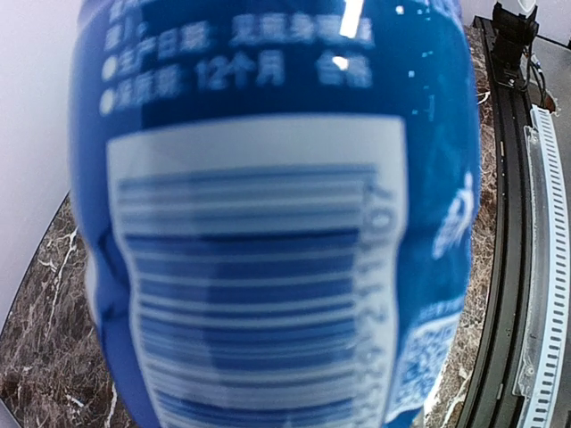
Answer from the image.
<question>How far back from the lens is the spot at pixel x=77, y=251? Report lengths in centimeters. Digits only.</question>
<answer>43.2</answer>
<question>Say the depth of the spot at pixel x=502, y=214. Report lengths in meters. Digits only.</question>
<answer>0.327</answer>
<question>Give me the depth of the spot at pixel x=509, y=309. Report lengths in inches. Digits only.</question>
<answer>10.7</answer>
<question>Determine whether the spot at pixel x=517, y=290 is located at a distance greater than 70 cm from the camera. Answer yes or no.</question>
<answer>no</answer>
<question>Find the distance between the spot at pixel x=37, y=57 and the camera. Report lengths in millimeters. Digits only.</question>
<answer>379</answer>
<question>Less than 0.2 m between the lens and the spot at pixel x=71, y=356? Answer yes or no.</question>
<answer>no</answer>
